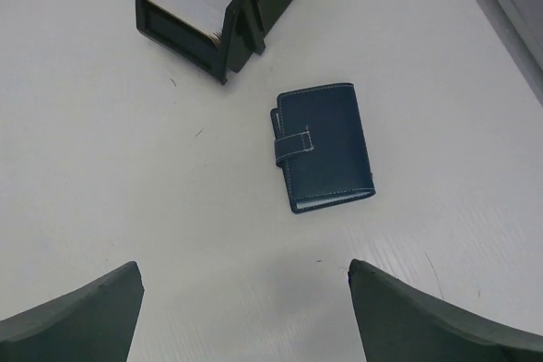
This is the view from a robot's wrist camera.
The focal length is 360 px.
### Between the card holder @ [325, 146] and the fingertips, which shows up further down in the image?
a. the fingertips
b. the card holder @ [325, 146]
a. the fingertips

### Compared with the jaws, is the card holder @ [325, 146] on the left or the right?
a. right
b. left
a. right

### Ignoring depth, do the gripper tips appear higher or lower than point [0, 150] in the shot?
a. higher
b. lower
b. lower

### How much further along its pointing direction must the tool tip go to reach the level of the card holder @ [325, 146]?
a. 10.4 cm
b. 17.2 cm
b. 17.2 cm

